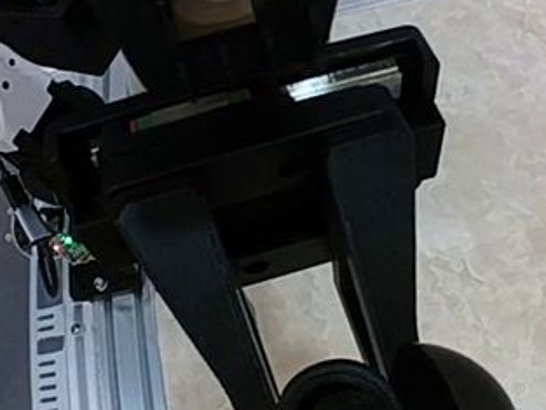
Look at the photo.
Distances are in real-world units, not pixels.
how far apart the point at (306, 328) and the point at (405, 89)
345 millimeters

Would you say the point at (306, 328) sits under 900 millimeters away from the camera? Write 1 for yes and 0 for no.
1

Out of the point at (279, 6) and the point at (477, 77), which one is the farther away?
the point at (477, 77)

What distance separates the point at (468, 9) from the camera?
584 millimeters

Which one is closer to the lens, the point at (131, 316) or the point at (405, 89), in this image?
the point at (405, 89)

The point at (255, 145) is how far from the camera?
131 millimeters

